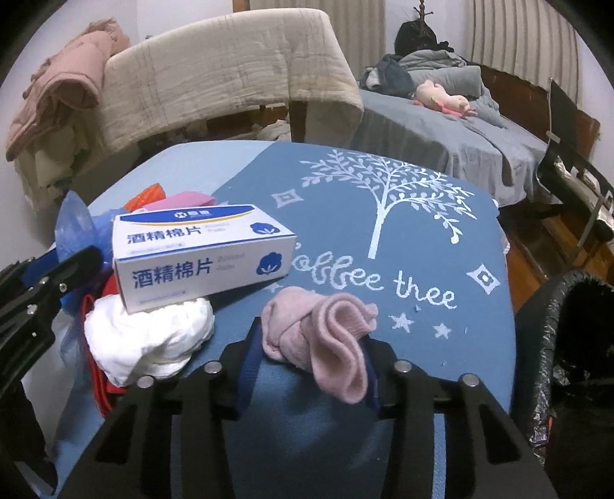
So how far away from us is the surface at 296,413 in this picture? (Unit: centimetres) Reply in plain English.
The camera is separated from the surface at 296,413 by 10.1 cm.

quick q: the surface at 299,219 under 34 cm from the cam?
yes

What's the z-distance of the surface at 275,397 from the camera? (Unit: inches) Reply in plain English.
Along the camera's viewing axis, the surface at 275,397 is 4.2 in out.

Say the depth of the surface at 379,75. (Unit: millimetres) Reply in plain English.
Relative to the camera, the surface at 379,75 sits at a depth of 1132 mm.

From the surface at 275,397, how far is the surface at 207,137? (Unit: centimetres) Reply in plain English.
The straight-line distance between the surface at 275,397 and the surface at 207,137 is 238.1 cm.

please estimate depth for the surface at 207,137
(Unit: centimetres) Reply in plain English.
Seen from the camera, the surface at 207,137 lies at a depth of 189.2 cm.

